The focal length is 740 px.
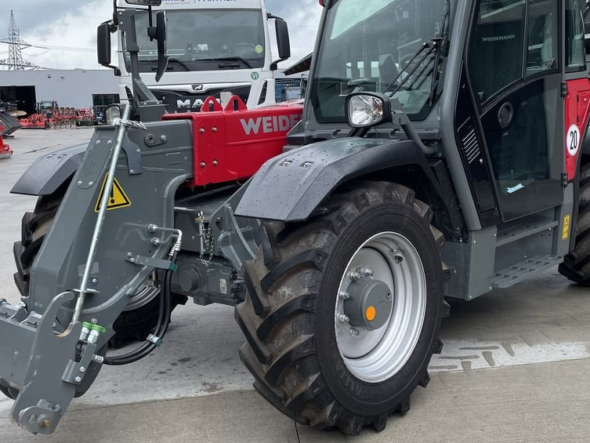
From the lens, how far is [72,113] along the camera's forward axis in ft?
174

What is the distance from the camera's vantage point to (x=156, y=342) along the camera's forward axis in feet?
10.8

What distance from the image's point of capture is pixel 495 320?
464 cm

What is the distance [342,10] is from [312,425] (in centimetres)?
240

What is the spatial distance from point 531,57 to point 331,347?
2176 millimetres

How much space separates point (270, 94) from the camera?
35.5ft

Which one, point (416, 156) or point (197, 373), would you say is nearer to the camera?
point (416, 156)

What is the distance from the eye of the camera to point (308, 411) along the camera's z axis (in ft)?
9.64

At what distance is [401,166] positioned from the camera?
3.52 metres

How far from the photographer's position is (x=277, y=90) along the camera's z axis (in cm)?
1821

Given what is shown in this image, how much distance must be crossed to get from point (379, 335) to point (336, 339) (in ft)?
1.47

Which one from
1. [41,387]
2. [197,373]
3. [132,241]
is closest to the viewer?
[41,387]

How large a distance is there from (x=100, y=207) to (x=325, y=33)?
187 centimetres

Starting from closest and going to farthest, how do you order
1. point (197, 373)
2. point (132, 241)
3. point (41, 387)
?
point (41, 387) → point (132, 241) → point (197, 373)

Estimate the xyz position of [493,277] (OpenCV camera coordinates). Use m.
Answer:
(1.08, 0.31, 4.00)

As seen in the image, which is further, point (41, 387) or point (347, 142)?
point (347, 142)

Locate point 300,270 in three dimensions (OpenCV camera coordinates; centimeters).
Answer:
(2, 19, 290)

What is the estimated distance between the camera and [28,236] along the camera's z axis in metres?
3.89

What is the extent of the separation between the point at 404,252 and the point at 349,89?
1112mm

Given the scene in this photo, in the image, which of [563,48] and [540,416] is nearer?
[540,416]

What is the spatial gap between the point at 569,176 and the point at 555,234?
0.38 m

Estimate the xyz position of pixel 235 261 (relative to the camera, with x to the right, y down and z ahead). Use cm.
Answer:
(-26, 17, 326)

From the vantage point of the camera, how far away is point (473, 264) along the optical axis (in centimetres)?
373
